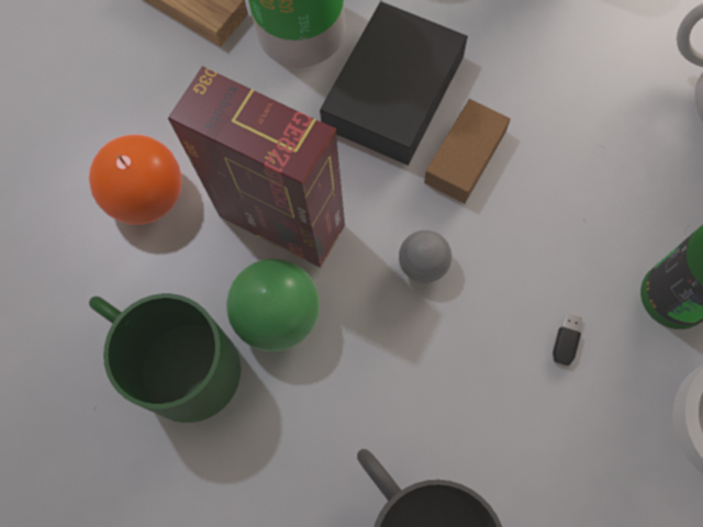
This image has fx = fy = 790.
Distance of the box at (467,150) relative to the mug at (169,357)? 0.27 meters
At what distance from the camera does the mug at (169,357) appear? 0.59 meters
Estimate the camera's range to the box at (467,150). 0.61 meters
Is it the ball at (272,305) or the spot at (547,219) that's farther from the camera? the spot at (547,219)
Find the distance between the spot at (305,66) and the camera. 0.66 meters
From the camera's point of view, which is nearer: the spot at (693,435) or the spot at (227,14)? the spot at (693,435)
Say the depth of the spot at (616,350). 0.58 meters
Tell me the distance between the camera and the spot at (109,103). 0.66 meters
